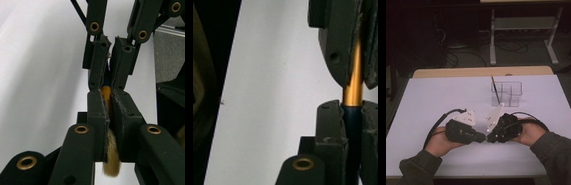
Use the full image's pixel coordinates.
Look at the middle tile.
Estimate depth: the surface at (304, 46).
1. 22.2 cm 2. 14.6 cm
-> 1
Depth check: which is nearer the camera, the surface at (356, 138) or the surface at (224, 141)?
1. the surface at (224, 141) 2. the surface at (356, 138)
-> 2
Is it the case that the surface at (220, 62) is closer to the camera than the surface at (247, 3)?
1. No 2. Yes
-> 1
